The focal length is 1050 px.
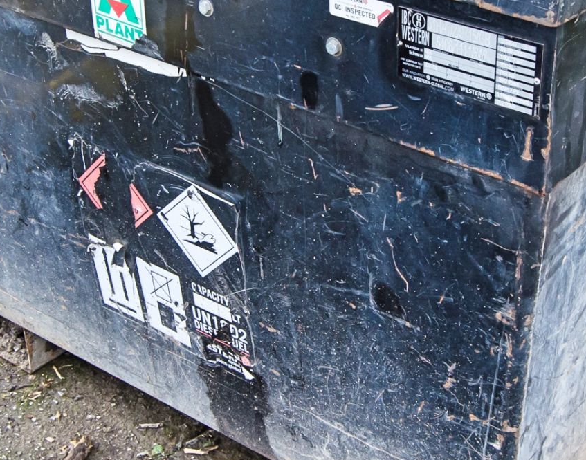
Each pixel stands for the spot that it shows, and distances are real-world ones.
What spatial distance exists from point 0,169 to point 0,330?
610 mm

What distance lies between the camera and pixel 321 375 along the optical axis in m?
1.95

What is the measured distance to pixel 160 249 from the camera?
6.80 feet

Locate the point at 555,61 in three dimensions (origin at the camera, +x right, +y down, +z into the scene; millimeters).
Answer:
(330, -212, 1300)

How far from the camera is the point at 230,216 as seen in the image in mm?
1892

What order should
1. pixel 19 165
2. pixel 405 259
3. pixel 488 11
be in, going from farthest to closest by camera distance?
pixel 19 165 > pixel 405 259 > pixel 488 11

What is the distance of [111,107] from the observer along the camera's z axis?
1.95m

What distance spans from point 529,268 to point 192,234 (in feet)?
2.32

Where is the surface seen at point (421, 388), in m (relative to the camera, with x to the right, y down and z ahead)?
(0.22, 0.26, 1.79)

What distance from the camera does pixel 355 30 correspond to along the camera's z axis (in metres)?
1.48

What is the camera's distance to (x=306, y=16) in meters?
1.52

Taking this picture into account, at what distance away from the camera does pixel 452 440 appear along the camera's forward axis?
5.95 ft

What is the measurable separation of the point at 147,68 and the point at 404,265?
565 millimetres

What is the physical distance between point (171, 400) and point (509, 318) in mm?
1009

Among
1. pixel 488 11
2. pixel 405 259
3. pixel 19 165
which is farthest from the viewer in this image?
pixel 19 165

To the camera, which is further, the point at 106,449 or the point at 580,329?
the point at 106,449

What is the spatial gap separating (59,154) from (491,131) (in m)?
1.03

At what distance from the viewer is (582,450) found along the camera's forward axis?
6.70 ft

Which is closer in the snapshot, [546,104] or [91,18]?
[546,104]

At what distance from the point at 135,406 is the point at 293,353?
77 cm

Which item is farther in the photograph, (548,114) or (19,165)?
(19,165)

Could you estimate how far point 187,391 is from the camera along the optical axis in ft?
7.56

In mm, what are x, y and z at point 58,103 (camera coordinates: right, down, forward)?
(-456, -247, 2045)
